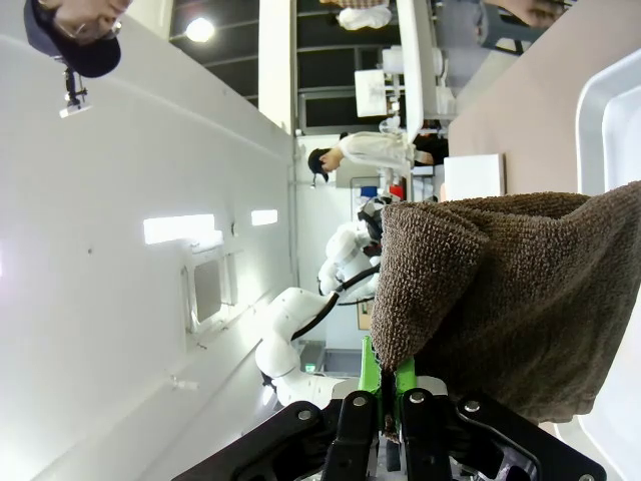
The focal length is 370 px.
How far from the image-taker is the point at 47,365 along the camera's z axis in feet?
4.384

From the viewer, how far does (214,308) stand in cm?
315.1

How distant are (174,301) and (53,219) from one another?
3.989 feet

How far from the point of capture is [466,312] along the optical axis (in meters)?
0.118

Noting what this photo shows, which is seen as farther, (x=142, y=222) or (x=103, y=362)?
(x=142, y=222)

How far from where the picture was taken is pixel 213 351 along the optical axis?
306.5 centimetres

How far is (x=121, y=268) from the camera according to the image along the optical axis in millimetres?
1965

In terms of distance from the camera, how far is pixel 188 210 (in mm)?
2781

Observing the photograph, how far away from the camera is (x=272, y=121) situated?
17.637ft

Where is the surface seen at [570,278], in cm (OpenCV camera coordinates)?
(9.4, 1.0, 11.1)

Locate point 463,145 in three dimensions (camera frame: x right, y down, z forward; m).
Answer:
(0.363, -0.258, 0.822)

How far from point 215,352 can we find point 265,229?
6.252 ft

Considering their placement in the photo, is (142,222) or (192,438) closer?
(142,222)

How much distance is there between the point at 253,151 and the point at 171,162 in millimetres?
1815

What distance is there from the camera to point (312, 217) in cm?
577.3

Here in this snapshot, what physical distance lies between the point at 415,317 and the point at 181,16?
21.556 ft

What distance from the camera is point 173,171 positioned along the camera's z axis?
254.8 centimetres

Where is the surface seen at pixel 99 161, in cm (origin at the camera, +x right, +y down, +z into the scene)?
(-120.9, -50.1, 176.9)

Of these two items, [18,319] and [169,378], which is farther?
[169,378]

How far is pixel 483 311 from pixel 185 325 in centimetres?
280.3

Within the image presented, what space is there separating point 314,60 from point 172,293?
4.670 m

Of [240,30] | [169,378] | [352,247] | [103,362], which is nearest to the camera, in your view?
[352,247]

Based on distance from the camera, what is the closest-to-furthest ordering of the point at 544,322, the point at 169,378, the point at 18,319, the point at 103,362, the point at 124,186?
1. the point at 544,322
2. the point at 18,319
3. the point at 103,362
4. the point at 124,186
5. the point at 169,378
